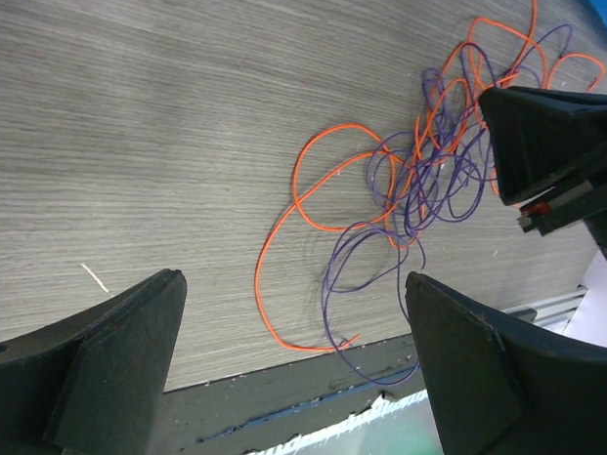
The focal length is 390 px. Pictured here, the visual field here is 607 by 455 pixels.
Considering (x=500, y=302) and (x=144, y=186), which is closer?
(x=144, y=186)

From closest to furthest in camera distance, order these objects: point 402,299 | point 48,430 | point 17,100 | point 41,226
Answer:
point 48,430 → point 17,100 → point 41,226 → point 402,299

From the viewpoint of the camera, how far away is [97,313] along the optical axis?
9.4 centimetres

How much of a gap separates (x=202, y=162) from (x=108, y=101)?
2.22 inches

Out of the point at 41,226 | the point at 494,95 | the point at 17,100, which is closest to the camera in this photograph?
the point at 17,100

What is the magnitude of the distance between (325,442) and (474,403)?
0.395m

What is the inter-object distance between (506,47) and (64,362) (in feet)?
1.204

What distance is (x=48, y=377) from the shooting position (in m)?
0.068

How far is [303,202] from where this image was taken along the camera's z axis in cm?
26.9

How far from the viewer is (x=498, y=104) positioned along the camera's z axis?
0.241 metres

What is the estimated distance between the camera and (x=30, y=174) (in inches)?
6.92

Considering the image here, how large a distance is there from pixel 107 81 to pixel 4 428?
0.159 m

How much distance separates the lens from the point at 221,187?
231mm

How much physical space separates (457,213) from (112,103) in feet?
1.038

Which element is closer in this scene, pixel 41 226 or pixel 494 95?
pixel 41 226

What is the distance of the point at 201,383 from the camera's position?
0.291m

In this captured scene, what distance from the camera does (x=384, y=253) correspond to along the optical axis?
0.342m

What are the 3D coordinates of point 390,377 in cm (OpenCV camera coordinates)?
(10.2, 17.6, 44.5)

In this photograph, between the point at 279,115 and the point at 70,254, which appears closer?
the point at 70,254

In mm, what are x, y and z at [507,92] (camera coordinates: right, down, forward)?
(126, -83, 235)

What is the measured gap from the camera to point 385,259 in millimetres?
347

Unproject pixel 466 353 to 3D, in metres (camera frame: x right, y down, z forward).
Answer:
(0.041, 0.031, 0.094)
